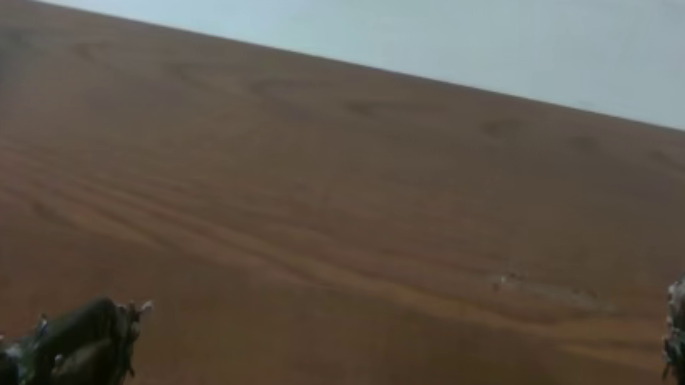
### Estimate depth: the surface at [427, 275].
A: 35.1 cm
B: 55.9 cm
A

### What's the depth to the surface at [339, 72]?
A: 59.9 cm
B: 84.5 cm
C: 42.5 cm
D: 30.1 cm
A

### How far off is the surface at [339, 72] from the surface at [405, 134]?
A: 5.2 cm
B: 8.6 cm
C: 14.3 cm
C

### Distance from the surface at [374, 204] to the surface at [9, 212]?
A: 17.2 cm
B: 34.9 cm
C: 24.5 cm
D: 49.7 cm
C

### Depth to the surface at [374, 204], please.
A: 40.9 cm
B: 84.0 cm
A

